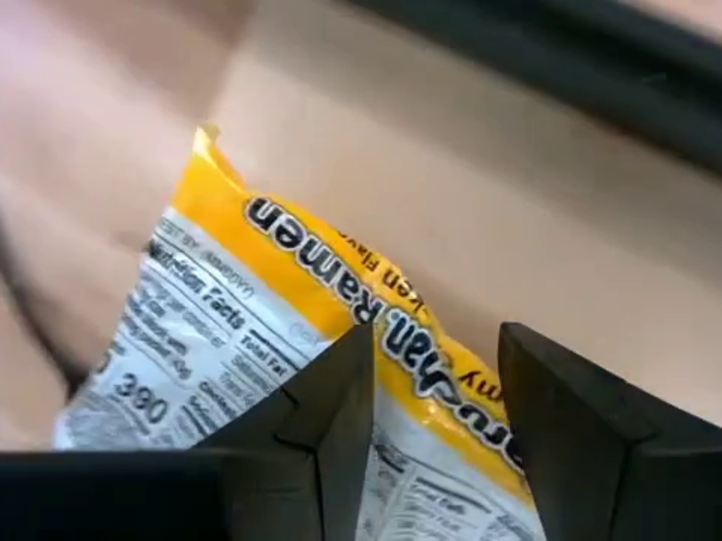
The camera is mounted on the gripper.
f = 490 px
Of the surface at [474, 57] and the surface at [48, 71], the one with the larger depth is the surface at [48, 71].
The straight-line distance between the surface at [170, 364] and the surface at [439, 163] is 3.4 inches.
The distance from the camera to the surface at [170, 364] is 5.1 inches.
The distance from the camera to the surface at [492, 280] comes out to 5.0 inches.
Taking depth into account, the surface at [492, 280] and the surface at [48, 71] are 6.3 inches apart.
